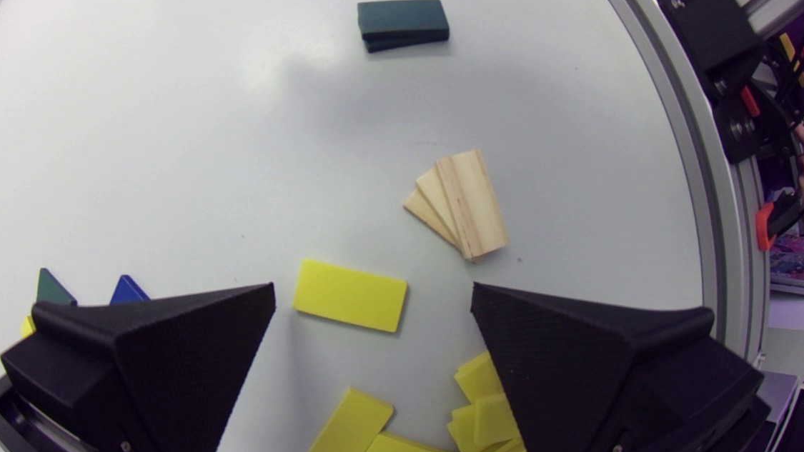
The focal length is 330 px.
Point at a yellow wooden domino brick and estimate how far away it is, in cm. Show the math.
Pixel: (342, 294)
Edges: (296, 284), (402, 307)
Size in the image = sqrt((402 - 296)^2 + (307 - 284)^2) = 108 px
Physical size ≈ 4.2 cm
Depth = focal length * physical size / size in the image = 330 * 4.2 / 108 = 12.8 cm
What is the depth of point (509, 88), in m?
0.142
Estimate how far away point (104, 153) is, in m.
0.135
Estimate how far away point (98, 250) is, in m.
0.128
